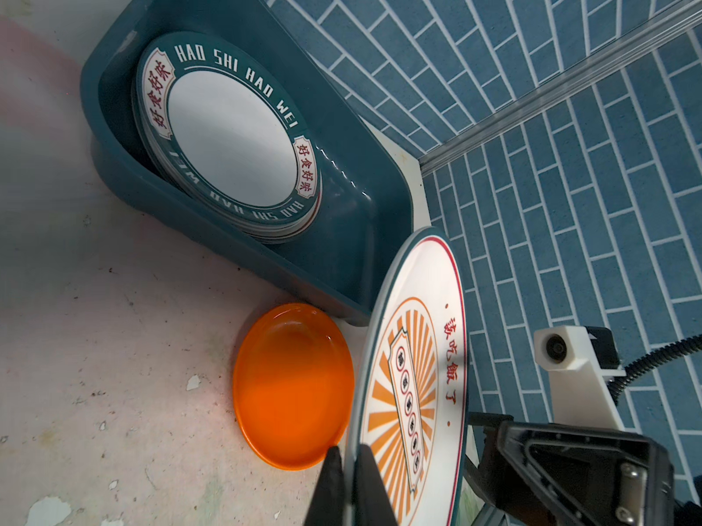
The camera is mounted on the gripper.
Depth estimate for the spot at pixel 431,342, please. Give it in mm. 187 mm
How much farther away does the spot at pixel 467,44 sit than the spot at pixel 364,438? Give it in mm. 423 mm
In this image, is the spot at pixel 103,259 over 300 mm away from the camera? Answer yes or no. No
Work out how far the spot at pixel 685,374 is from the camera's viewpoint. Give it in mm. 463 mm
